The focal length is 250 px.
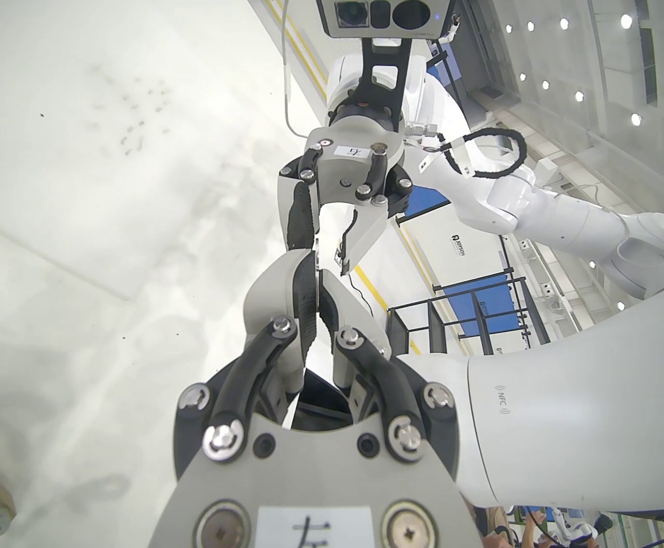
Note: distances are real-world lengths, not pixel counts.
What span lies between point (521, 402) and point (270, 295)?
1.301 ft

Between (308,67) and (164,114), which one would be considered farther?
(308,67)

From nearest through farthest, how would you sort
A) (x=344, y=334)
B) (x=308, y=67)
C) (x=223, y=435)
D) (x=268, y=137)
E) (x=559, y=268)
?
(x=223, y=435), (x=344, y=334), (x=268, y=137), (x=308, y=67), (x=559, y=268)

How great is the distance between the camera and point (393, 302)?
9.089ft

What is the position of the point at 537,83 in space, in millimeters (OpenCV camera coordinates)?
(4350, -3883, 4591)

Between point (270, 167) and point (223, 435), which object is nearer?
point (223, 435)

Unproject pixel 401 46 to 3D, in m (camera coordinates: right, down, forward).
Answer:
(0.052, -0.152, 0.156)

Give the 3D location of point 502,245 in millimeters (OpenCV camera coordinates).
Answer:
(2791, -455, 3763)

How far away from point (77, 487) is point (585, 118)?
6800 mm

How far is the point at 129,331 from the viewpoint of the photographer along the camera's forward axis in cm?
17.7

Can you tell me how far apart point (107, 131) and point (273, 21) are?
2.975 m

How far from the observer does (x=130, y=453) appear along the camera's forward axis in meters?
0.158

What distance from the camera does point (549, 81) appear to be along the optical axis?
426.1 centimetres

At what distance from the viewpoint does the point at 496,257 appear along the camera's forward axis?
12.850ft

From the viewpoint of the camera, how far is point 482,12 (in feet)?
15.094

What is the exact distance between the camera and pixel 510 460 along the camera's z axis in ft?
0.991

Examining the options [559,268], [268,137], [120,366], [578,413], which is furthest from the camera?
[559,268]

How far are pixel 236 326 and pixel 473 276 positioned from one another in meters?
4.834

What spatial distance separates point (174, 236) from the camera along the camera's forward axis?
224 millimetres

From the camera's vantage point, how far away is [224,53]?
345 mm

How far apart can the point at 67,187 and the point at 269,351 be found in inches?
7.90

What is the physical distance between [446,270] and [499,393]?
4.418m

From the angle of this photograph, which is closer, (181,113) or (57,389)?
(57,389)
